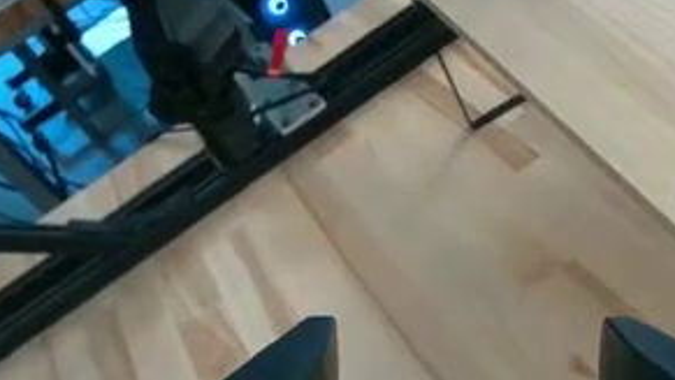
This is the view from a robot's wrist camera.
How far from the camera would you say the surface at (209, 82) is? approx. 659 mm
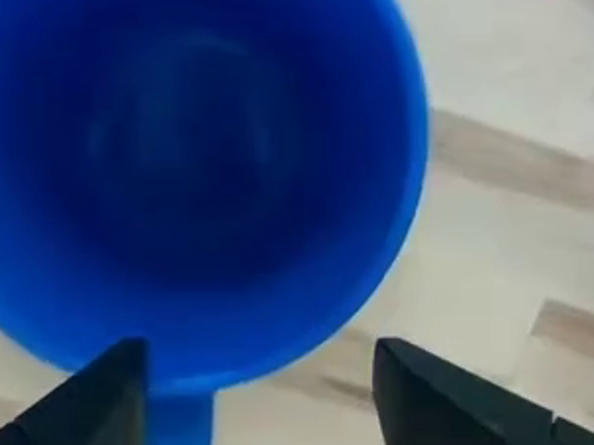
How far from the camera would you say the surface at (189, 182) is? approx. 194 mm
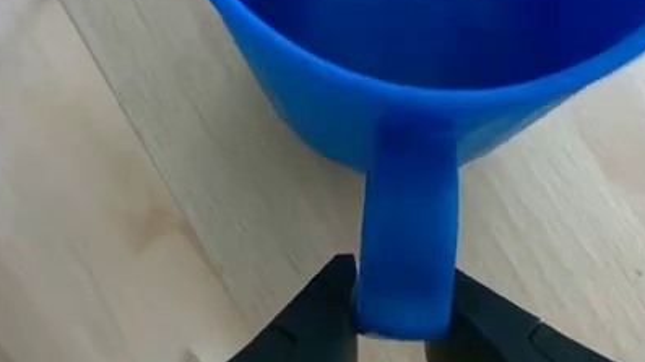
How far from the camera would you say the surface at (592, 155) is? approx. 162 mm
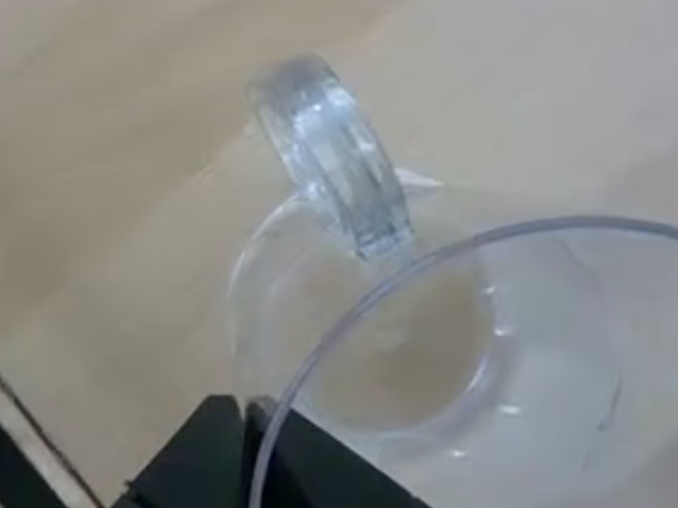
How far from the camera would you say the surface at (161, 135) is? approx. 205 mm
